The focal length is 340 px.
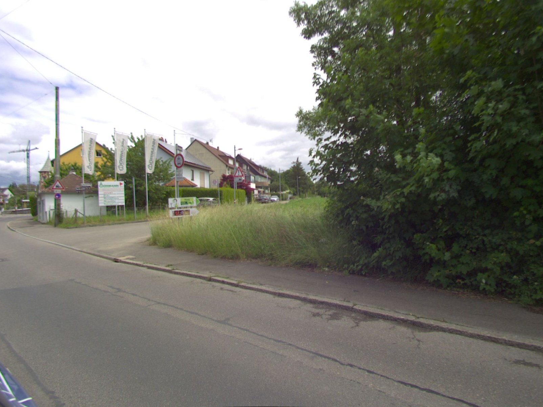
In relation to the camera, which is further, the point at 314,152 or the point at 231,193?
the point at 231,193

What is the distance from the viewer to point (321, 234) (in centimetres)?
934

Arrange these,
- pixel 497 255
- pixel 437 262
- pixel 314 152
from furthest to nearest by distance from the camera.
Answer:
pixel 314 152
pixel 437 262
pixel 497 255

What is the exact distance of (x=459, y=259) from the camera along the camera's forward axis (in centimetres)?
549

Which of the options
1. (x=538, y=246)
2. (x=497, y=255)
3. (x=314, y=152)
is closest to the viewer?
(x=538, y=246)

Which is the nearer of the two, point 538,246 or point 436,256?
point 538,246

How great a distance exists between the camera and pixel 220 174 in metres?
58.1

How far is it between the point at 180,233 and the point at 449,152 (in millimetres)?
8293

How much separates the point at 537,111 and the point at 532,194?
1.10m

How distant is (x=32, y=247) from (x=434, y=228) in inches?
577

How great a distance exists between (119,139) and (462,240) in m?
26.9

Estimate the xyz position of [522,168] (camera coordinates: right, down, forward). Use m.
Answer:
(3.48, -0.48, 4.75)

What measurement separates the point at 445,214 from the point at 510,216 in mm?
882

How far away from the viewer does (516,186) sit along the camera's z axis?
5.07 m

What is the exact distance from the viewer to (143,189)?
1166 inches

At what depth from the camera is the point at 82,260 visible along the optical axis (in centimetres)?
1008

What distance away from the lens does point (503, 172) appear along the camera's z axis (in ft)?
16.5

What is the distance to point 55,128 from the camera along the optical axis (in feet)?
79.5

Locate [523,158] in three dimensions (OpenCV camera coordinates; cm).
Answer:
(340, -60, 464)

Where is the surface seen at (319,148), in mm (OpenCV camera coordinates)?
(968, -1072, 6825)

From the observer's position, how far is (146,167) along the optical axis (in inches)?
1084

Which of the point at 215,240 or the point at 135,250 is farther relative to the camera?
the point at 135,250

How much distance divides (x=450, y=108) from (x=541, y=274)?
2.67 metres
